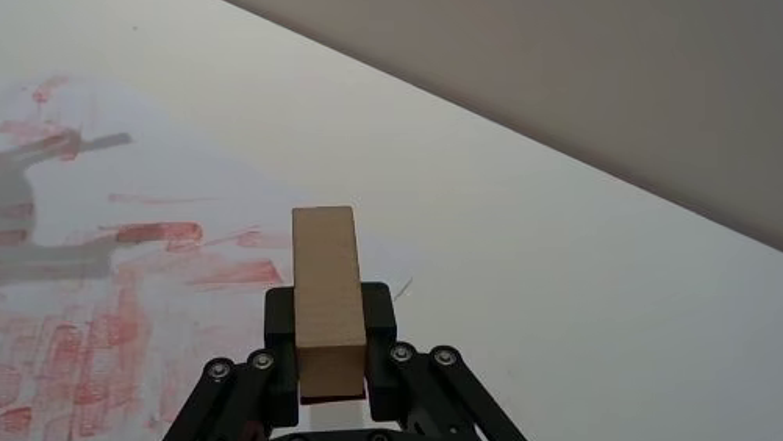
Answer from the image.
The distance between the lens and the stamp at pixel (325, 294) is 6.1 in.
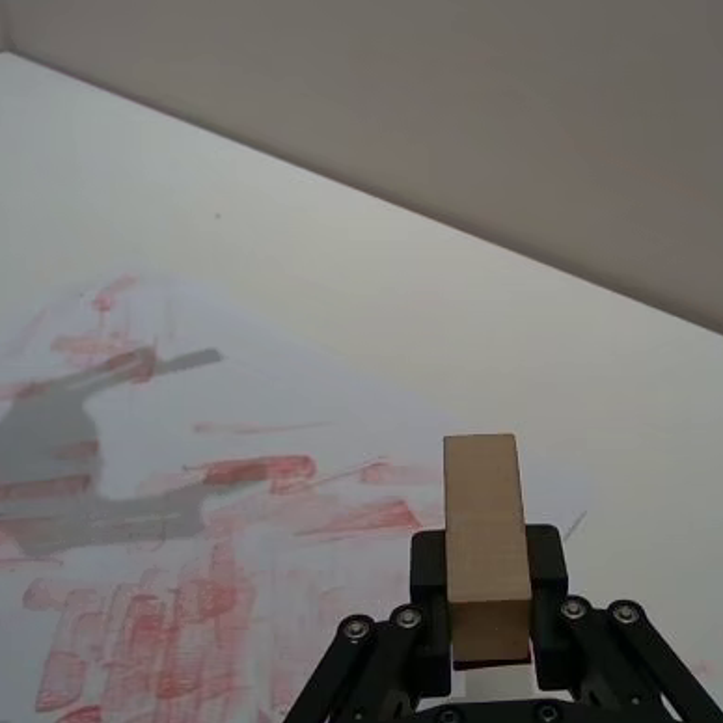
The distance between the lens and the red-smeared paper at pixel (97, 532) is 10.0 in.
